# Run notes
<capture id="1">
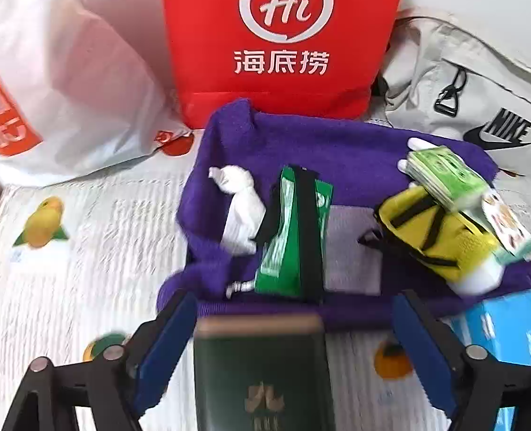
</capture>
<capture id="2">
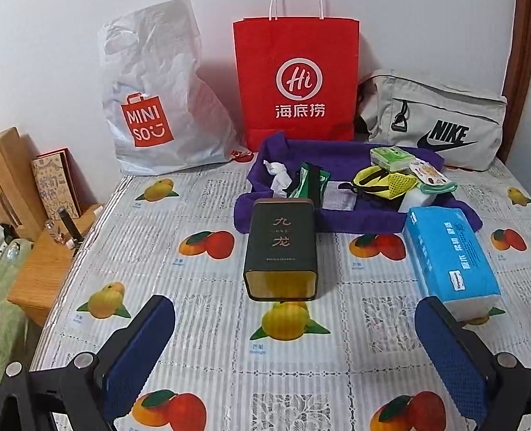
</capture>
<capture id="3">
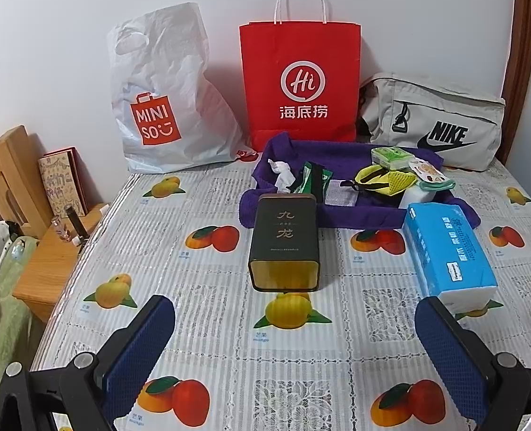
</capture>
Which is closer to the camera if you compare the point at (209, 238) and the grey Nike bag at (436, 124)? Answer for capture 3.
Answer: the point at (209, 238)
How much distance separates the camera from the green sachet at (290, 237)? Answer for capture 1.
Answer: 9.3 in
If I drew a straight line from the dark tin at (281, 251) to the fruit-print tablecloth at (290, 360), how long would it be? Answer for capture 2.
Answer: 4.7 in
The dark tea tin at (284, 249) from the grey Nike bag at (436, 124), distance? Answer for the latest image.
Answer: 17.0 in
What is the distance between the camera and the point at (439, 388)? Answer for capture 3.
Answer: 8.9 in
